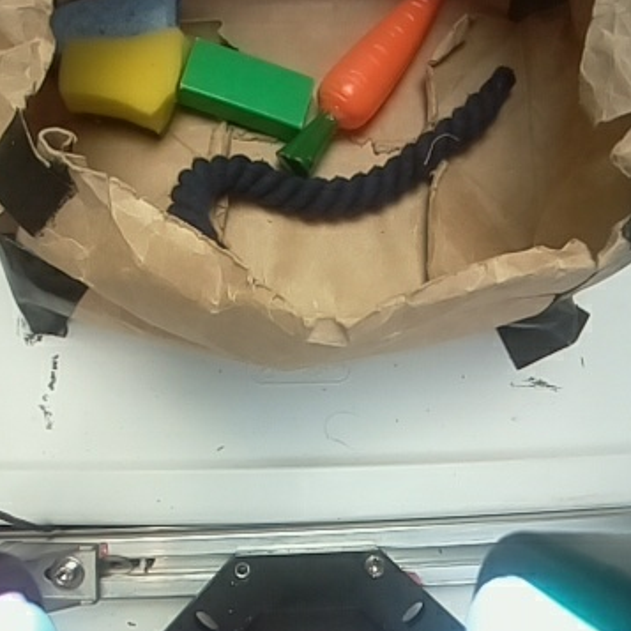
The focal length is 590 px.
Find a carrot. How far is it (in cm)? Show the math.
Pixel: (359, 83)
Edges: (370, 30), (408, 67)
Size in the image = √((408 - 370)² + (67 - 30)²) = 53 px
Real size ≈ 2.6 cm
Distance = focal length · real size / size in the image = 590 · 2.6 / 53 = 28.9 cm
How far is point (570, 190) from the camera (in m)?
0.224
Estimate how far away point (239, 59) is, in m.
0.275
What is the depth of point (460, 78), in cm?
28.5
